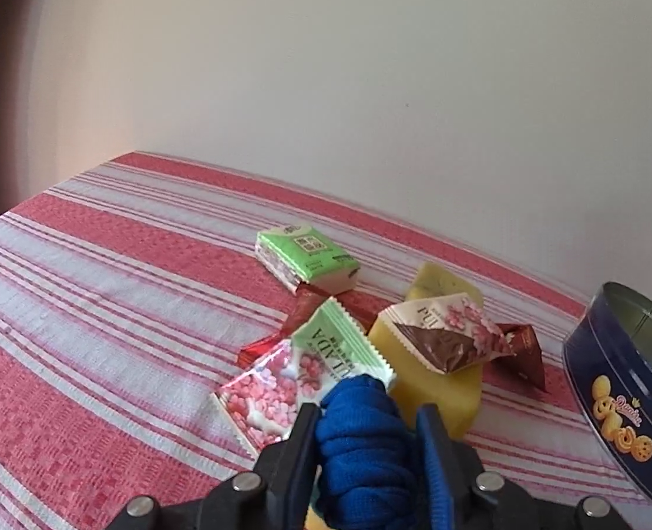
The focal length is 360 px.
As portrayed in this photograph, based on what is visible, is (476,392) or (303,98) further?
(303,98)

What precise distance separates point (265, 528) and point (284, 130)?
1.264ft

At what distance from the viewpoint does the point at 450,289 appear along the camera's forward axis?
0.722 feet

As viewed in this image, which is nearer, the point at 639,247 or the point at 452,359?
the point at 452,359

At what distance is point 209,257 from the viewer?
0.240 metres

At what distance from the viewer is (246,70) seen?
359 millimetres

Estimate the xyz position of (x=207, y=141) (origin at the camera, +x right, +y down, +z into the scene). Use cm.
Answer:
(-14.5, -15.3, 40.6)

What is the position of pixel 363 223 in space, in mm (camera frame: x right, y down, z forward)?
(36, -41, 354)

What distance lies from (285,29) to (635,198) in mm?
444

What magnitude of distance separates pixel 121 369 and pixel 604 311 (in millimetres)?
298

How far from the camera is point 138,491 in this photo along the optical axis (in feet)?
0.324

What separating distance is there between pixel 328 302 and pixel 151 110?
0.400 m

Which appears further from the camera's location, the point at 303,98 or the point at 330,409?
the point at 303,98

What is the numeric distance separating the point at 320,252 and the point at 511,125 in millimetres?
261

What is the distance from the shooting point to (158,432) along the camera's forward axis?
0.404 ft

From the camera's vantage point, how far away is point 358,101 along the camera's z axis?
35.4cm

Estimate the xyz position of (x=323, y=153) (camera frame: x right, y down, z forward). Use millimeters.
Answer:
(-4, -125, 389)

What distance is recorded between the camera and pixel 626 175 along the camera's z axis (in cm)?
30.6

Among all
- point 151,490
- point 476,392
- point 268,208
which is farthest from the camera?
point 268,208

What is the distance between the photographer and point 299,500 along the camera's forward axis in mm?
73

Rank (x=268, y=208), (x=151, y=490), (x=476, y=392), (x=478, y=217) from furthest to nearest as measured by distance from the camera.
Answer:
(x=478, y=217)
(x=268, y=208)
(x=476, y=392)
(x=151, y=490)

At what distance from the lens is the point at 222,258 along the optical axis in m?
0.242

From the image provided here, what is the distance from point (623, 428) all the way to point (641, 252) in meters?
0.318
